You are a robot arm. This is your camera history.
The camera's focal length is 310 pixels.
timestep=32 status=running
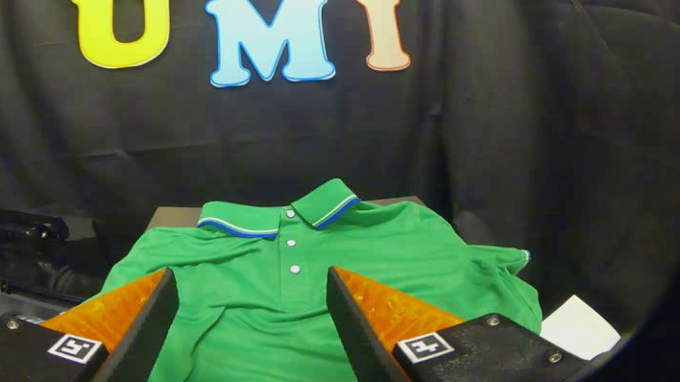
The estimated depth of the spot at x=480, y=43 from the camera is 887 mm.
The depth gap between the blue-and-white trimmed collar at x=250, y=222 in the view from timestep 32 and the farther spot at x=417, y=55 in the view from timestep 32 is 617 mm.
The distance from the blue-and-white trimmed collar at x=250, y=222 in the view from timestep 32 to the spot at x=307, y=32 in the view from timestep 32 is 740 mm.
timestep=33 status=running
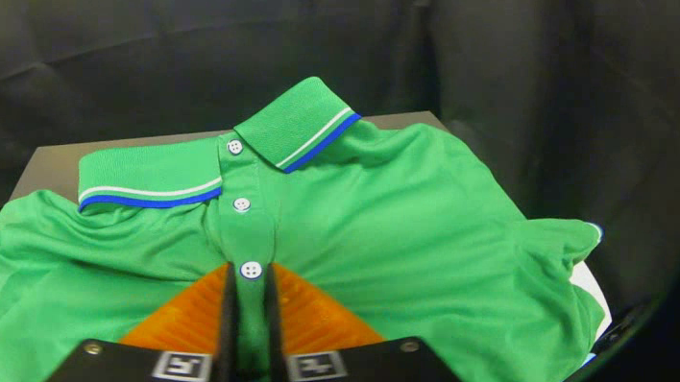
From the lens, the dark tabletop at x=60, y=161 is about 187 mm away.
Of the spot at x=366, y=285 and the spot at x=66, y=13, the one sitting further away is the spot at x=66, y=13.
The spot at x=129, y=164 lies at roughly 169 mm from the camera.
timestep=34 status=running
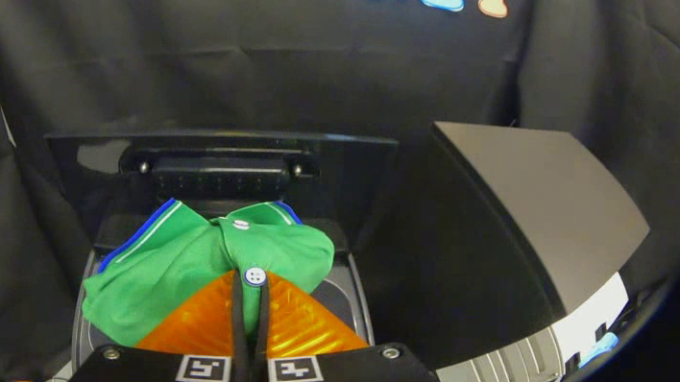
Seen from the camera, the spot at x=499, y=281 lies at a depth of 286 mm.
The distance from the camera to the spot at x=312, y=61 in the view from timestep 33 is 745 mm.
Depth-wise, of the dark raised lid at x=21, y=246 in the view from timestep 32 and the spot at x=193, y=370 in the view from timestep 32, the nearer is the spot at x=193, y=370 in the view from timestep 32.
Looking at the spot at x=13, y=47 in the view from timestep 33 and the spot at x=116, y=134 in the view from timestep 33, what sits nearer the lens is the spot at x=13, y=47 in the view from timestep 33.
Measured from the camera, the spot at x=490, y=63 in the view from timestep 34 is 972 mm away.
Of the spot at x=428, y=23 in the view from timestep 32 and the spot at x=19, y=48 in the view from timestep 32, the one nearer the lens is the spot at x=19, y=48 in the view from timestep 32.
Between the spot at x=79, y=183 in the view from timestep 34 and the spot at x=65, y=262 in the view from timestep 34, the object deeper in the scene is the spot at x=65, y=262 in the view from timestep 34.
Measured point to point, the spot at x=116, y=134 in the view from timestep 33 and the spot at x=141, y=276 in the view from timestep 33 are 717 mm apart.
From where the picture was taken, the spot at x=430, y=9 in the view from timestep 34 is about 760 mm away.
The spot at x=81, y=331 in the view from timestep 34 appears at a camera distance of 257 mm.
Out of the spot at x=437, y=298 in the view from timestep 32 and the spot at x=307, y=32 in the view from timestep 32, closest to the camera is the spot at x=437, y=298 in the view from timestep 32.
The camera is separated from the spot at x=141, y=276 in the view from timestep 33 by 137 mm.
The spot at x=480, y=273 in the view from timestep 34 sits 318 mm from the camera.
